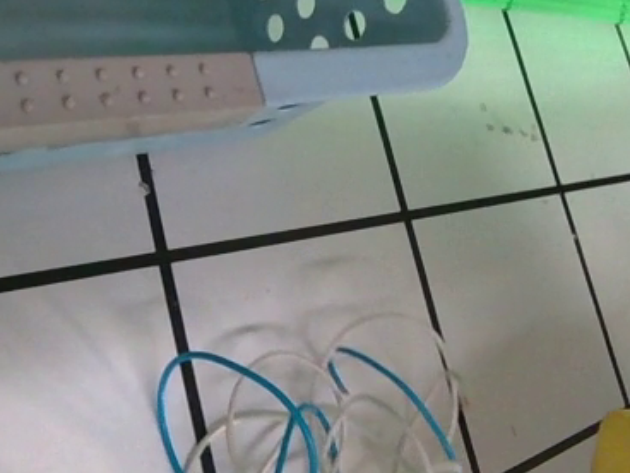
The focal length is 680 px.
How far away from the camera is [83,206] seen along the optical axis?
0.18 meters

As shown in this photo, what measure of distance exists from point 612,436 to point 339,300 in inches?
5.42

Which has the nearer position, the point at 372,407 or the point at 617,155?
the point at 372,407

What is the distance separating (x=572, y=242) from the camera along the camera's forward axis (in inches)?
12.32

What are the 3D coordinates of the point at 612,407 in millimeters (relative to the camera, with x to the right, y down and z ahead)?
(126, 72, 302)

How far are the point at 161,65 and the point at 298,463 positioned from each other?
138mm

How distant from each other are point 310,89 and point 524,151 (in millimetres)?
201

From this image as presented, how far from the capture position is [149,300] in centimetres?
19.0

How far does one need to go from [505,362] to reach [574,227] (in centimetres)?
8.3

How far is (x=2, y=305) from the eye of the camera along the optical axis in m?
0.17

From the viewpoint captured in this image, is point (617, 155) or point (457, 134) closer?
point (457, 134)

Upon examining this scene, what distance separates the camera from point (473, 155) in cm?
28.6

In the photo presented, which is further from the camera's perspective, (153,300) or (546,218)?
(546,218)

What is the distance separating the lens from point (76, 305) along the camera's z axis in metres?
0.18

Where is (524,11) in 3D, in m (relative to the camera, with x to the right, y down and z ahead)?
(0.100, -0.108, 0.324)

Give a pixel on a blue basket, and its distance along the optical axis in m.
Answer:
(353, 72), 0.137 m

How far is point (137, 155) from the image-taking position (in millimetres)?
197

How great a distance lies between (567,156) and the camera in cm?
32.6
